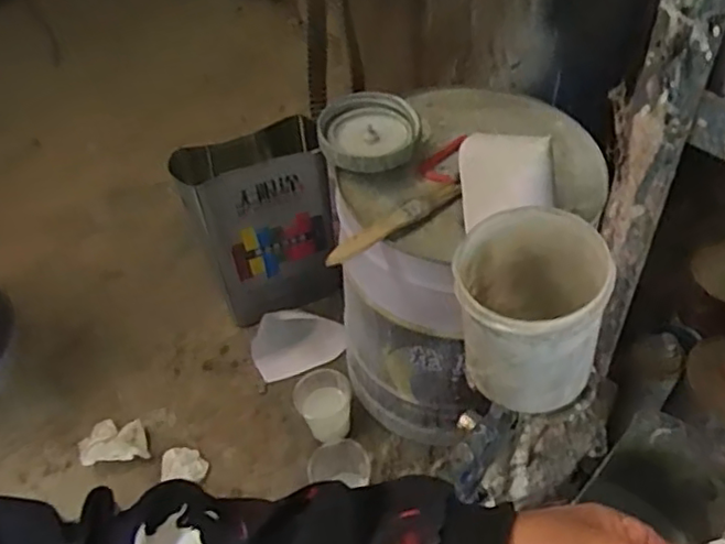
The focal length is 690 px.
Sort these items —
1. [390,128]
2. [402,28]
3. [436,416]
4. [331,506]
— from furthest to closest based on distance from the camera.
1. [402,28]
2. [436,416]
3. [390,128]
4. [331,506]

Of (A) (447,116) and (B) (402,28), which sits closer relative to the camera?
(A) (447,116)

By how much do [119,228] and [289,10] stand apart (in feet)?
2.52

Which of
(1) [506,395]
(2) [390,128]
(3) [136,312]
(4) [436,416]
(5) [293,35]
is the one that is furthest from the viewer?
(5) [293,35]

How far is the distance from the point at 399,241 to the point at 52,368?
601 millimetres

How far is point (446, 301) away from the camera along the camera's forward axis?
2.058ft

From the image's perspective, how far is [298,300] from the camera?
3.208 feet

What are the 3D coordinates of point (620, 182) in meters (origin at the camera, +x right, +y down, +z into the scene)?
(0.183, -0.063, 0.485)

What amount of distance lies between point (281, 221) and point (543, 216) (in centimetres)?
53.4

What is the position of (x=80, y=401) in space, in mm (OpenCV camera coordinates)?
(-375, 172, 920)

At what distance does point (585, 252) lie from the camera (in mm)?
428

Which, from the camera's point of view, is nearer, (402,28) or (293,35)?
(402,28)

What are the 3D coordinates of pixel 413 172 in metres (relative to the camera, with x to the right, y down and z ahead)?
(0.050, -0.097, 0.669)

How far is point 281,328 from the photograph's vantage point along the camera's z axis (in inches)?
36.54

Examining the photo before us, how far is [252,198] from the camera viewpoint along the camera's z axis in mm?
867

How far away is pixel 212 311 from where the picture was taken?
1.01 metres

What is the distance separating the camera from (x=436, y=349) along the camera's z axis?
0.70 m

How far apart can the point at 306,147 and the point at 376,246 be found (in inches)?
11.56

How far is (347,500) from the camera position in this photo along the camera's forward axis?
371 mm

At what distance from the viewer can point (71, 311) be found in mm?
1035

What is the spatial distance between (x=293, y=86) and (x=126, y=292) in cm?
77.9

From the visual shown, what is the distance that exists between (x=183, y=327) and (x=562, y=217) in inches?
27.85
